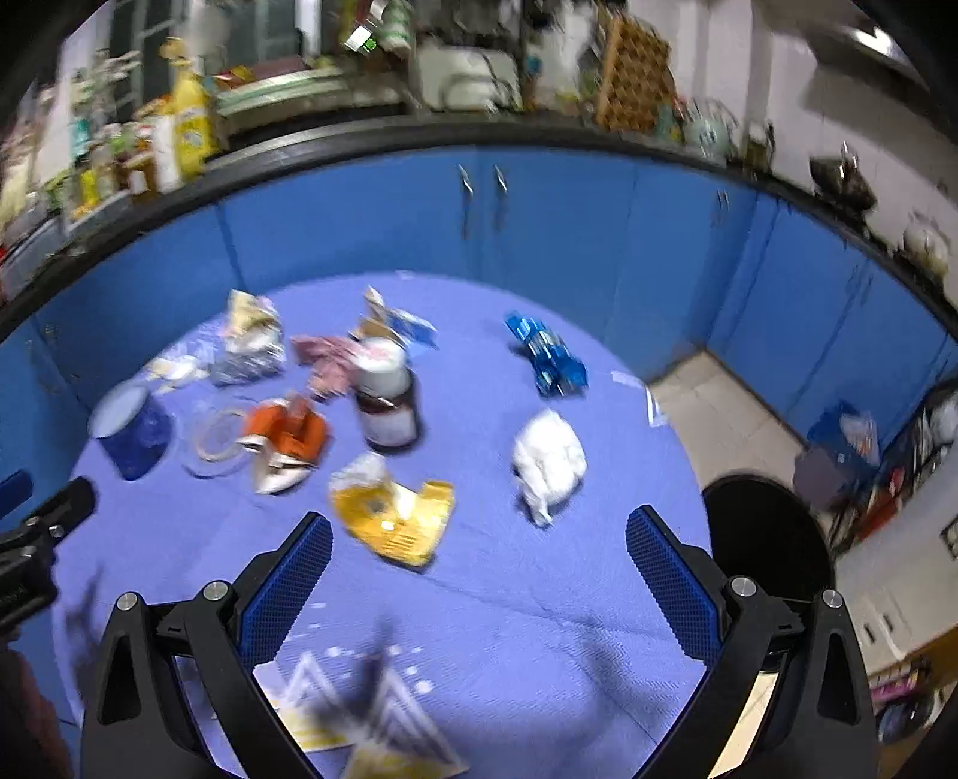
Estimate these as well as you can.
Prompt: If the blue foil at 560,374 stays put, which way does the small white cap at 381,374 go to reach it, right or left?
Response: right

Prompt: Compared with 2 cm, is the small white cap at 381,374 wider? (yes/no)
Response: Yes.

